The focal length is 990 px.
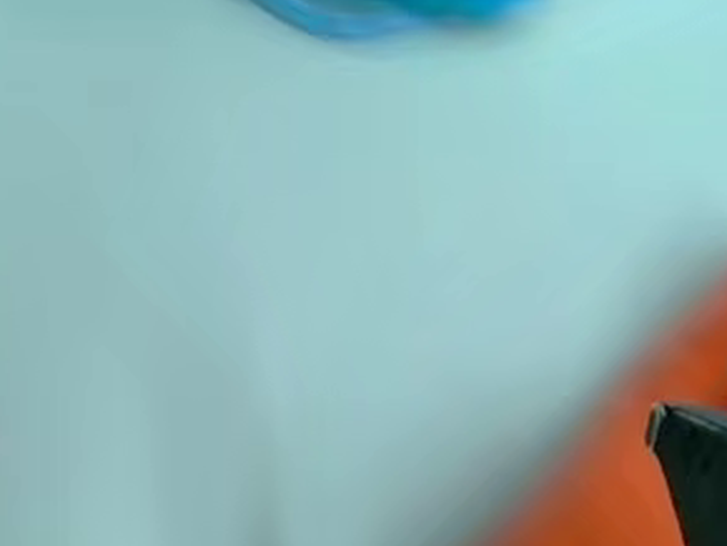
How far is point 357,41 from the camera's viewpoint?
0.27 m

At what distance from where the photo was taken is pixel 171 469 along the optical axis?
0.575 ft

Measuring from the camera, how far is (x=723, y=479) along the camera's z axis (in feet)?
0.31

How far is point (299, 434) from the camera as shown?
18.8cm

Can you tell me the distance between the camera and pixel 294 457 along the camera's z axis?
0.604 ft

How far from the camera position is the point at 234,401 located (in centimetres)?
18.8
